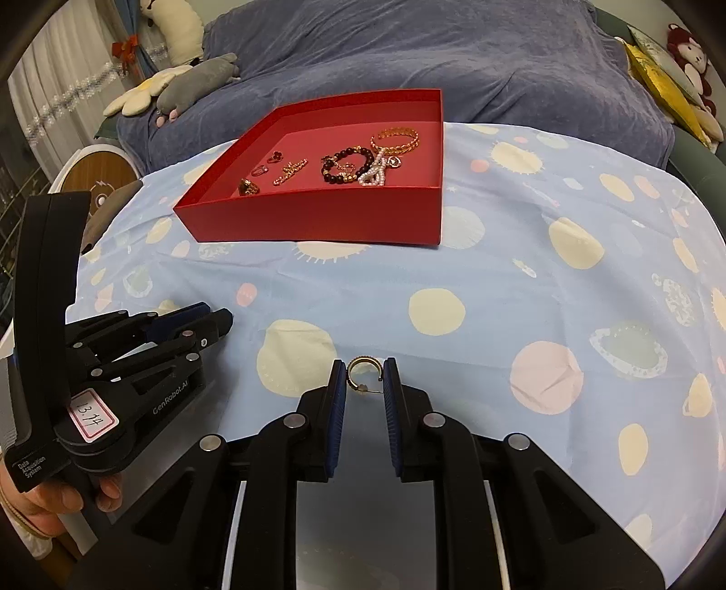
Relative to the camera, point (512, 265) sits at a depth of 7.0 inches.
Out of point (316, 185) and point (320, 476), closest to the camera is point (320, 476).
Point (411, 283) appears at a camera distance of 7.2 inches.
